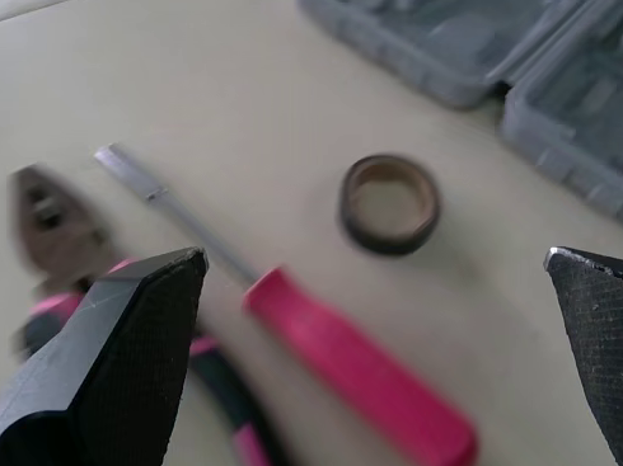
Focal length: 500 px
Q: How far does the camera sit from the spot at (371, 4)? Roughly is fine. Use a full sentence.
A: The z-distance from the camera to the spot at (371, 4) is 27 cm.
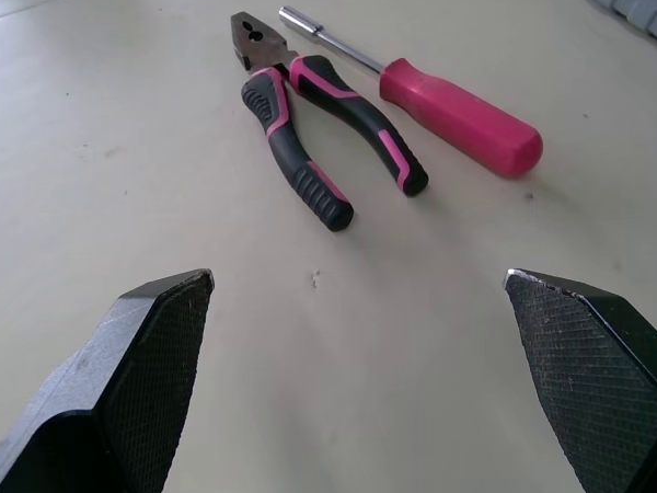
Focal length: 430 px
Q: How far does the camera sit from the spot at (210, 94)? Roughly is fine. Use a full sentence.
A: The z-distance from the camera to the spot at (210, 94) is 23 cm.
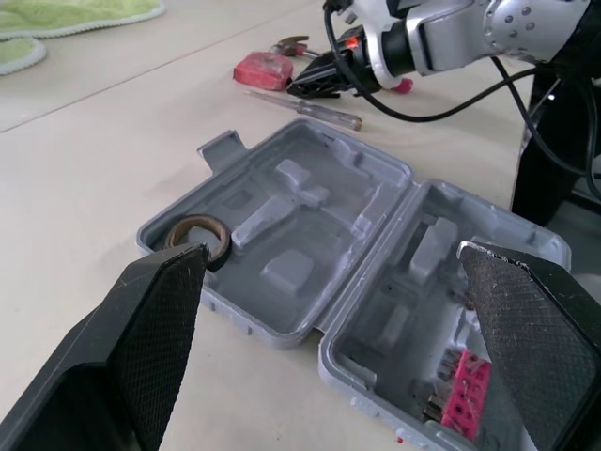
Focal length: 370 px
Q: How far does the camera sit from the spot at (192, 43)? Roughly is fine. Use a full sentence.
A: The z-distance from the camera to the spot at (192, 43) is 46 cm.
